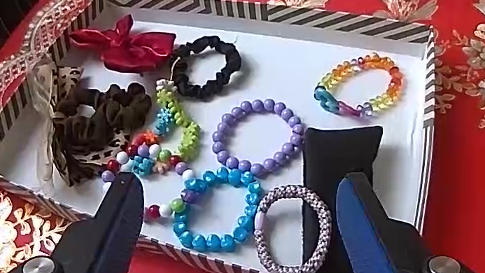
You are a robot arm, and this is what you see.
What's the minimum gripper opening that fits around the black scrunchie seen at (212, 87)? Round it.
~6 centimetres
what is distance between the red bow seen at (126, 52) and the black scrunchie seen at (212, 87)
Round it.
~8 centimetres
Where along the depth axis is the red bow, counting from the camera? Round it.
~37 centimetres
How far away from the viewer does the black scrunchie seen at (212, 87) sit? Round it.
~36 centimetres
